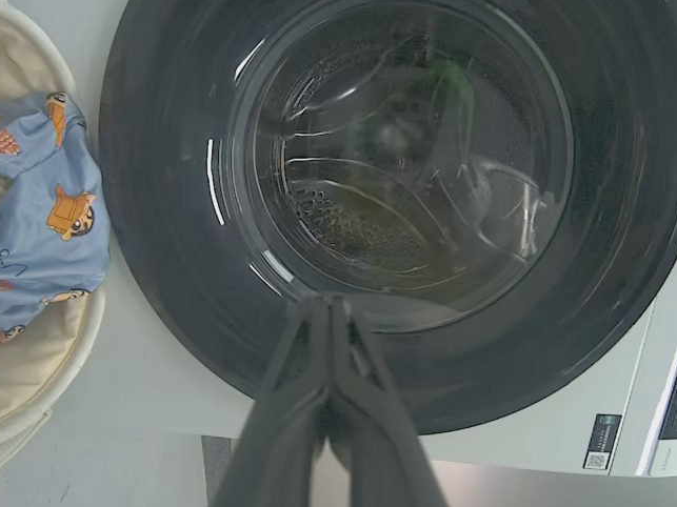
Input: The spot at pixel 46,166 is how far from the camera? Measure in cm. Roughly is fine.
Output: It's roughly 37 cm from the lens.
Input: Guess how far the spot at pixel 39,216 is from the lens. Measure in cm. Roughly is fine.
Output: About 36 cm.
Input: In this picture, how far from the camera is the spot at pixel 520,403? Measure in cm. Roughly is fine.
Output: Close to 46 cm.
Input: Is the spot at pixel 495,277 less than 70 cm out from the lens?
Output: Yes
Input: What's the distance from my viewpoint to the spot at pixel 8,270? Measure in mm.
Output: Depth: 345 mm.
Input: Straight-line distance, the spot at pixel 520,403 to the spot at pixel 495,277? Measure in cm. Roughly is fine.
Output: Best guess: 11 cm.
